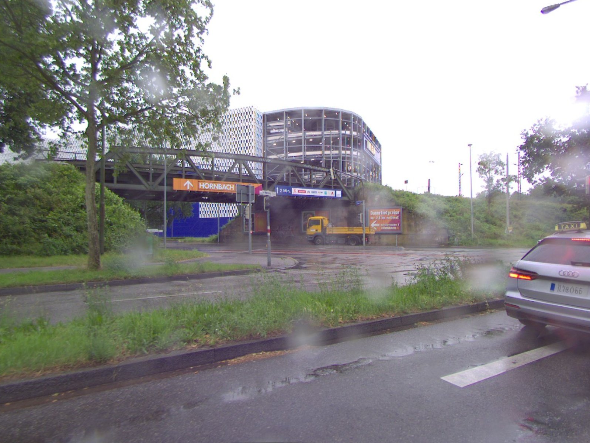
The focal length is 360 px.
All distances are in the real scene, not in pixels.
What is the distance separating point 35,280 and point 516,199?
2664 inches

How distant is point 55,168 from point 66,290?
20.5m

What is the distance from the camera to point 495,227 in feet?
137

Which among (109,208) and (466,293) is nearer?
(466,293)

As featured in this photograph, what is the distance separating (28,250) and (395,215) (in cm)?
3410

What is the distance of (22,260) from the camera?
1574cm

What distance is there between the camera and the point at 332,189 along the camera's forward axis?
138 ft

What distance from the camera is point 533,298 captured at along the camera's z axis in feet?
15.8

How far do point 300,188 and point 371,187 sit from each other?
863 centimetres

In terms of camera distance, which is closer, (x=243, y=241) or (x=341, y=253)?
(x=341, y=253)

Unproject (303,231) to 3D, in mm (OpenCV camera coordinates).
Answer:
(1020, 1210, 45495)

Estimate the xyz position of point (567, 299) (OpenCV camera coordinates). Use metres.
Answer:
(3.28, 0.90, 4.56)

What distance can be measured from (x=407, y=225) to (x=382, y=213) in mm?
2898

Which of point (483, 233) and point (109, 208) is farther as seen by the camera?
point (483, 233)

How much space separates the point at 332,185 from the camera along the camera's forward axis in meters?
43.5

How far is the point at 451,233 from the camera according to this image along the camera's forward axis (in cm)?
3968

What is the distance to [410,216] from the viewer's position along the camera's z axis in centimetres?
4091

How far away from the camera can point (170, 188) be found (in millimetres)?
32342

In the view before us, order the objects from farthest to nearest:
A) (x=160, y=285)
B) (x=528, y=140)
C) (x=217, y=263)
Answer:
(x=528, y=140) > (x=217, y=263) > (x=160, y=285)

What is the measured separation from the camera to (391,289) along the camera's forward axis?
6.86m

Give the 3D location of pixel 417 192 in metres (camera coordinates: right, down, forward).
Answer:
(15.68, -3.50, 47.62)

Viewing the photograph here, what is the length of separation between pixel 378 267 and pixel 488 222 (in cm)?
3675

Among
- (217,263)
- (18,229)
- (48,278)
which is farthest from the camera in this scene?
(18,229)
